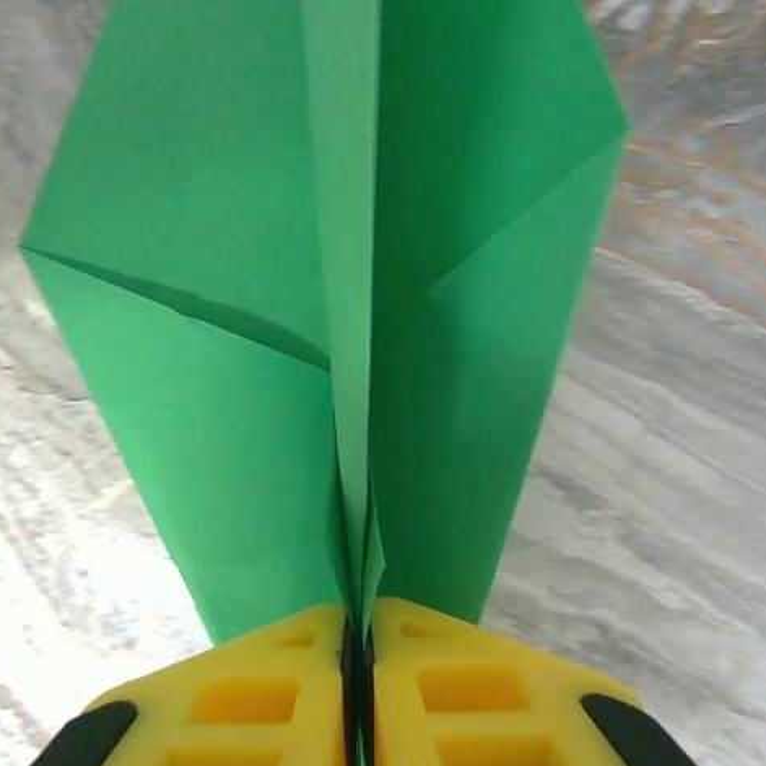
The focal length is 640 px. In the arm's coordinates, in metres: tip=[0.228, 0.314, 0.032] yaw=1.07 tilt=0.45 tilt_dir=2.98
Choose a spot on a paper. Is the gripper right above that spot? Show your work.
Paper: pixel (313, 226)
Going straight down, the gripper lands at: (372, 590)
Error right in the image: about -0.009 m
Error up in the image: about 0.062 m
Image right, in the arm's axes = (cos(yaw), sin(yaw)) = (cos(1.07), sin(1.07)) = (0.480, 0.877)
Image up, in the arm's axes = (-sin(yaw), cos(yaw)) = (-0.877, 0.480)
Move = error right * image right + error up * image up = -0.009 * (0.480, 0.877) + 0.062 * (-0.877, 0.480) = (-0.059, 0.022) m
Target = tip + move = (0.228, 0.314) + (-0.059, 0.022) = (0.169, 0.336) m
Distance to move = sqrt((-0.059)^2 + 0.022^2) = 0.063 m
Lined up (within 0.02 m)? 0.063 >= 0.02, so no
